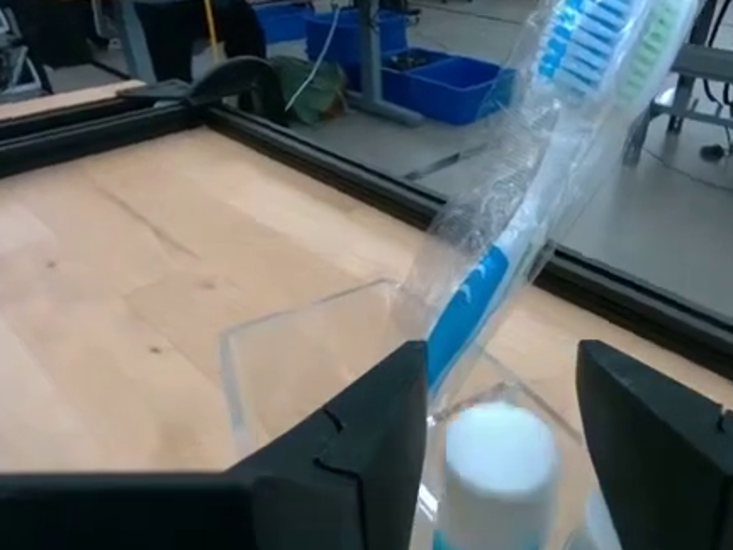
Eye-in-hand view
Q: does the white-capped blue tube at pixel <497, 486> fall within 0.56 inches of gripper tips
(Y/N)
A: N
